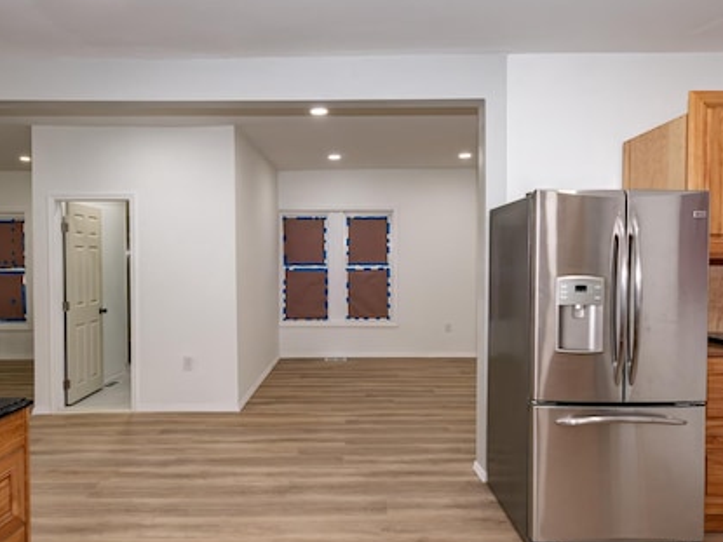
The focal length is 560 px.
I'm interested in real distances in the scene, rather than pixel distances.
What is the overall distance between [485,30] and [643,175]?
1.22 m

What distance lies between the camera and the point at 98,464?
3767mm

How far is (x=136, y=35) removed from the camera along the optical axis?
305 cm

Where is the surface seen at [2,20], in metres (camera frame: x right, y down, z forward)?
(-1.88, -1.31, 2.82)

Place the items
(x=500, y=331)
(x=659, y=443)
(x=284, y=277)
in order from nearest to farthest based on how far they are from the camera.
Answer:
(x=659, y=443) → (x=500, y=331) → (x=284, y=277)

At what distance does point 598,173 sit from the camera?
11.5 feet

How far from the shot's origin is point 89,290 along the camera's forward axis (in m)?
5.54

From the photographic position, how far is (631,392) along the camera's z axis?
104 inches

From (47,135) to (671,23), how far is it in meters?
4.82

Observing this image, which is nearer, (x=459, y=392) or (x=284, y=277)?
(x=459, y=392)

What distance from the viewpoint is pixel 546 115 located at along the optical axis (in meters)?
3.51

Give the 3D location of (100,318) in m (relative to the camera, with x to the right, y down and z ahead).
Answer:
(-2.81, 0.50, 5.87)

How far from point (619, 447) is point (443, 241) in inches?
204

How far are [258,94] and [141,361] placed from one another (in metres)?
2.85

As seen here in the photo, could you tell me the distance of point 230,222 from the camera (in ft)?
16.6

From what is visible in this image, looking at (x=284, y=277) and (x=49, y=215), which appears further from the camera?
(x=284, y=277)

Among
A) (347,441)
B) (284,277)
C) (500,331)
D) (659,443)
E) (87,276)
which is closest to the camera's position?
(659,443)

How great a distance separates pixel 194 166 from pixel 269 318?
2.50 metres

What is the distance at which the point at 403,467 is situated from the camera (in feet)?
12.4

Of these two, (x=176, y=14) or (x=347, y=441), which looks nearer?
(x=176, y=14)

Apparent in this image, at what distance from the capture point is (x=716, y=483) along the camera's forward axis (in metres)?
2.88

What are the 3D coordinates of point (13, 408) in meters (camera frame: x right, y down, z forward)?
(-1.24, 0.49, 1.93)

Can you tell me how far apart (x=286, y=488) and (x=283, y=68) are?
2.58 meters
